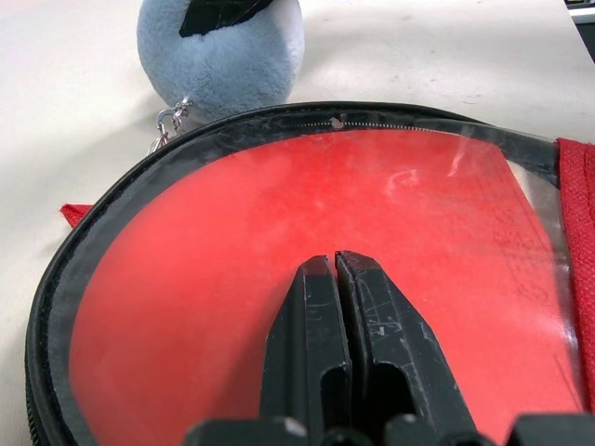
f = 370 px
Is the surface at (469,173) farther from the camera than the surface at (191,321)?
Options: No | Yes
=> Yes
From the surface at (191,321), how far is the surface at (403,140)?
Options: 368 millimeters | 688 millimeters | 106 millimeters | 197 millimeters
=> 106 millimeters
How far off is the surface at (403,140) from whoever took this picture?
Options: 149 millimeters | 226 millimeters
=> 149 millimeters
